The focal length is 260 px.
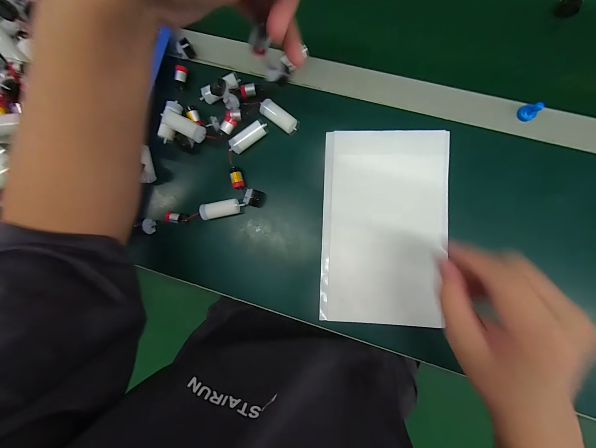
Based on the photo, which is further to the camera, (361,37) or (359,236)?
(361,37)

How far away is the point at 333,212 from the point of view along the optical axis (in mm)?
335

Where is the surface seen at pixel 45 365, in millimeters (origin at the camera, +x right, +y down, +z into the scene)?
(-160, 89, 166)

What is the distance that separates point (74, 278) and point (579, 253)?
0.529m

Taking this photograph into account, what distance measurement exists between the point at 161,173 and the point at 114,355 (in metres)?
0.242

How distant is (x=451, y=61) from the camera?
40.5 cm

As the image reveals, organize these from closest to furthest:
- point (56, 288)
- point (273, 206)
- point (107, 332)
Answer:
point (56, 288), point (107, 332), point (273, 206)

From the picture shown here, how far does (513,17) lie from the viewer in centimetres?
34.5

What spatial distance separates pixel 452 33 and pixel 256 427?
543 millimetres

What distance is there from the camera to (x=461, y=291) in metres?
0.201

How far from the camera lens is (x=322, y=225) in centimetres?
33.5

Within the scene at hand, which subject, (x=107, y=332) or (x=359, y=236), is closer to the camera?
(x=107, y=332)

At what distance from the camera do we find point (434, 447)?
60.2cm

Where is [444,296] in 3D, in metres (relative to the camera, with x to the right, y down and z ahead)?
(0.118, 0.058, 0.210)

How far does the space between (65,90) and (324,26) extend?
417 millimetres

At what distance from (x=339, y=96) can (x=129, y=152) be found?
0.253 meters

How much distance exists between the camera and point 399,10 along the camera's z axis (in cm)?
40.1

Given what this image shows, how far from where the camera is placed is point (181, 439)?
0.177m

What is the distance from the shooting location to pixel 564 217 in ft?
1.050

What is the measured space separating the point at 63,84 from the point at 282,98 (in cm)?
23.2

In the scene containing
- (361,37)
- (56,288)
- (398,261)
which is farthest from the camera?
(361,37)

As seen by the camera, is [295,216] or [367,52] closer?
[295,216]

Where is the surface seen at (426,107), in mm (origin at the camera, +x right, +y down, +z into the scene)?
(160, -145, 326)
